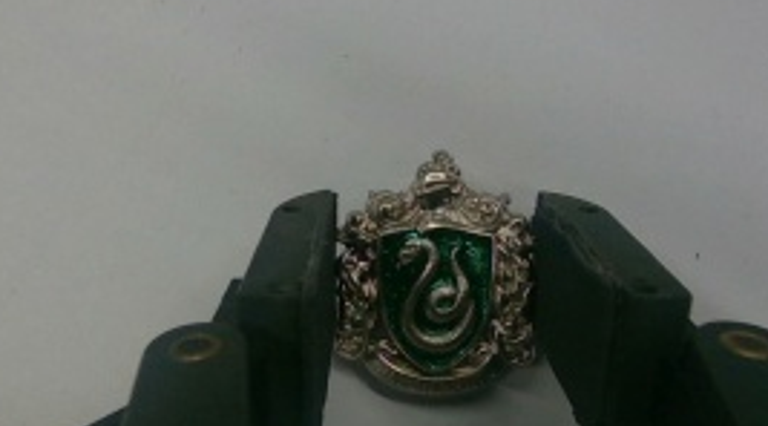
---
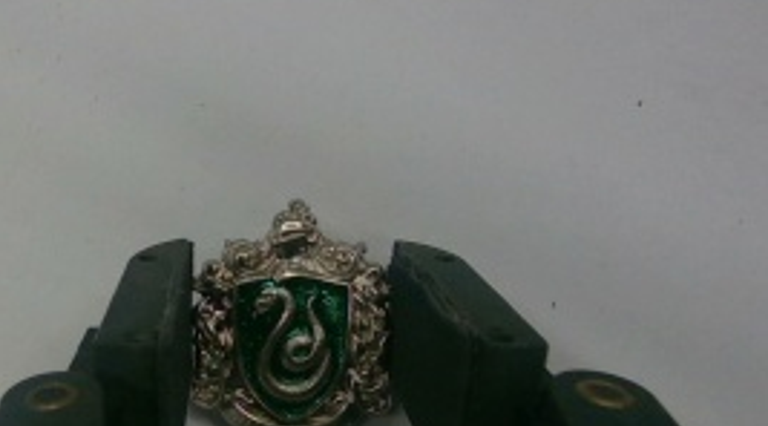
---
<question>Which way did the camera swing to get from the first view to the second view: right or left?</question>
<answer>right</answer>
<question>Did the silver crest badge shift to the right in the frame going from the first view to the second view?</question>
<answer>no</answer>
